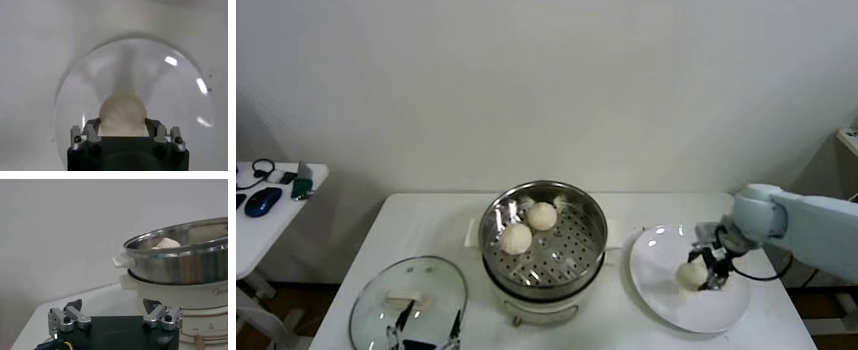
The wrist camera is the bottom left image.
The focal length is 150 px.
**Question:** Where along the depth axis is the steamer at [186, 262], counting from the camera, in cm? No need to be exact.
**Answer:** Its depth is about 27 cm.

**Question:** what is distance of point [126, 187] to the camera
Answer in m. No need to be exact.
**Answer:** I'd say 0.63 m.

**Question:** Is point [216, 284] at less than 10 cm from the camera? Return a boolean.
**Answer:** false

